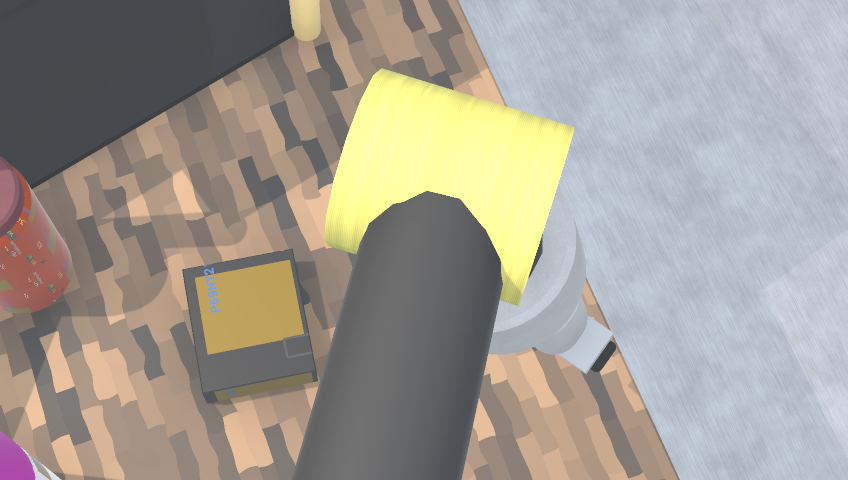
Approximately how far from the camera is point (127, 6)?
0.925 metres

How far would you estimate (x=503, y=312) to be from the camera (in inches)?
19.76

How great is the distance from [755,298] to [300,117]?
2.876 feet

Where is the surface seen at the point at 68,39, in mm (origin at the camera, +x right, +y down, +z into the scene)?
(-250, -141, 914)

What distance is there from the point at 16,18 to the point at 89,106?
0.089 m

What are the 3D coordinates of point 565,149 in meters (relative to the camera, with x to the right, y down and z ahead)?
(0.046, -0.029, 0.420)

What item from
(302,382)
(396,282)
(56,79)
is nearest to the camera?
(396,282)

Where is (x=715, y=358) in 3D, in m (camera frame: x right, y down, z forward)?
(0.355, 0.144, 1.582)

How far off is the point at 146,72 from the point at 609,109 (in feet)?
2.960

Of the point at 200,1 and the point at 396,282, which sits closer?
the point at 396,282

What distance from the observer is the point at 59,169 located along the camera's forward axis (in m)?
0.881

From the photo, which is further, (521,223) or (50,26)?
(50,26)

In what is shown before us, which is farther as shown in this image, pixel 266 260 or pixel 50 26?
pixel 50 26

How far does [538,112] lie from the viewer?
169.0 centimetres

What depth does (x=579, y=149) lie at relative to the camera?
1673mm

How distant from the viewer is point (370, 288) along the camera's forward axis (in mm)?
399

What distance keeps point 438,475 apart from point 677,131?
4.501 ft

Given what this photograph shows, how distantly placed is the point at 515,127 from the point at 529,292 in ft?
0.319

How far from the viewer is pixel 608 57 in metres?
1.722

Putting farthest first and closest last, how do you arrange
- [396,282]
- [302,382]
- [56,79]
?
[56,79], [302,382], [396,282]

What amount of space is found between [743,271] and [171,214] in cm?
94.0

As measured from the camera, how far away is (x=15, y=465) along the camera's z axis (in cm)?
67.1

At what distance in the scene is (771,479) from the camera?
60.32 inches
